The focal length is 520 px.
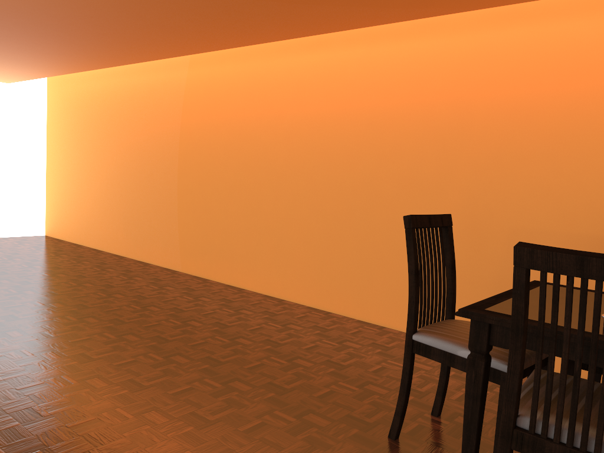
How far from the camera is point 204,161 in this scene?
432cm

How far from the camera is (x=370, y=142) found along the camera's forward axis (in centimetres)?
329

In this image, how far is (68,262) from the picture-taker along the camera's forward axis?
4692 mm

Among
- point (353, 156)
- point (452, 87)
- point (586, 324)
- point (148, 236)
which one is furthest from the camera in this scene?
point (148, 236)

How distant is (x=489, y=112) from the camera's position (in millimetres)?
2801

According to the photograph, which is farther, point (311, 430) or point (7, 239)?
point (7, 239)

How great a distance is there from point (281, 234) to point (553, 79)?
201 centimetres

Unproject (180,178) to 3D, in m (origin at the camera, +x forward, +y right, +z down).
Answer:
(4.55, -1.06, -0.42)

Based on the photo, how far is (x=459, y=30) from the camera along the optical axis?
289 centimetres

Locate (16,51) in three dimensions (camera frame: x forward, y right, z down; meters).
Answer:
(3.98, -2.17, -1.33)

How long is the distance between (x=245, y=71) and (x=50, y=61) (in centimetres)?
168

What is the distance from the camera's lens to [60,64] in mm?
4428

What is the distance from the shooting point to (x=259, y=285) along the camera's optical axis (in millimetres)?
3969

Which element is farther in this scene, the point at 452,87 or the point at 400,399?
the point at 452,87

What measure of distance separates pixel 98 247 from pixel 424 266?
4.43 meters

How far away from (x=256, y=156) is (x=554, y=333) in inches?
120

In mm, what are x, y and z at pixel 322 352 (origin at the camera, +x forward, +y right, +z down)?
(2729, 109, 657)

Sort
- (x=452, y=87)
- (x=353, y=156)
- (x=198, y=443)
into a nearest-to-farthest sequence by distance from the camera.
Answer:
(x=198, y=443), (x=452, y=87), (x=353, y=156)

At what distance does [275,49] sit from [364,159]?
1132 millimetres

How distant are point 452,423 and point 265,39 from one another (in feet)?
7.75

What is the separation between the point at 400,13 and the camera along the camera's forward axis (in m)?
2.52

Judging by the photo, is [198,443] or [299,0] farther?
[299,0]

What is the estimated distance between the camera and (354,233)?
339 centimetres
